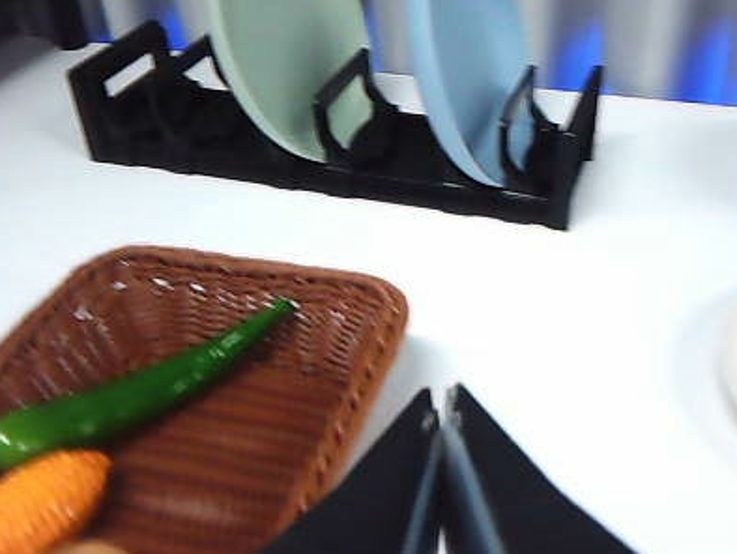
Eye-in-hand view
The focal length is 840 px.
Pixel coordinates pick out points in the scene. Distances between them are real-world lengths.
point-to-point distance pixel 468,102–pixel 178,146: 24.1 cm
lens-to-pixel 391,81 distance: 83.4 cm
estimated depth of pixel 468,102: 62.1 cm
pixel 659,6 depth (from camera): 71.0 cm
pixel 601,442 to pixel 577,152 straight line: 25.8 cm
